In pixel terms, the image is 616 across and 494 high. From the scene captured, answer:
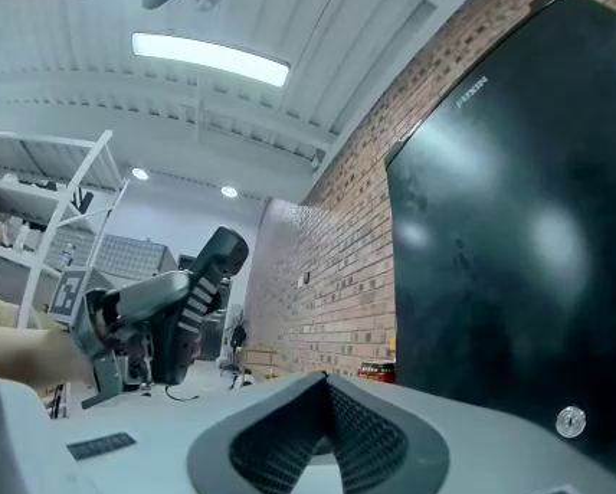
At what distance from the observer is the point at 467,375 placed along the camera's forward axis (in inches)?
5.67

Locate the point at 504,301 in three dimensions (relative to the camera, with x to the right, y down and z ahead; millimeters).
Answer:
(160, 42, 133)

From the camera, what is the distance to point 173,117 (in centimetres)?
206.6

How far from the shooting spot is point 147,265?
2.313 m

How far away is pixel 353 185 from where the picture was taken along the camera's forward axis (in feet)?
4.545

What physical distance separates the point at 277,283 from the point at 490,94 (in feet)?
8.951

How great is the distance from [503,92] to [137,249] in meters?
3.172

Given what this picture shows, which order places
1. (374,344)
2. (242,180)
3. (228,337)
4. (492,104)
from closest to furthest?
(492,104)
(374,344)
(242,180)
(228,337)

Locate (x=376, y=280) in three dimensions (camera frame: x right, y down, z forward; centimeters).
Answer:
(30.3, 14.6, 92.8)

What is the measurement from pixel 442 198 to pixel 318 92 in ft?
6.708

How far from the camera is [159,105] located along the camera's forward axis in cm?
192.7

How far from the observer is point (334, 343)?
3.650ft

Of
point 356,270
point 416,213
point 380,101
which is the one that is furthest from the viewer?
point 380,101

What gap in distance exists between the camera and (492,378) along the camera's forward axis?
0.120m

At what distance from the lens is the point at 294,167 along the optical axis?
93.97 inches

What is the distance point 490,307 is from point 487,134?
0.181m

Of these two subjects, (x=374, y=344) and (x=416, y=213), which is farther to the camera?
(x=374, y=344)

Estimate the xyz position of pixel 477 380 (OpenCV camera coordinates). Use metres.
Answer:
(0.143, 0.113, 0.132)

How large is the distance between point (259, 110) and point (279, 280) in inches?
73.46

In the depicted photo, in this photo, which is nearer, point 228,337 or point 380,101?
point 380,101

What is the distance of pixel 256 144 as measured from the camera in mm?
2313

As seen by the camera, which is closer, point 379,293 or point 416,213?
point 416,213

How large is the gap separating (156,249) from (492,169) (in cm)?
304.6
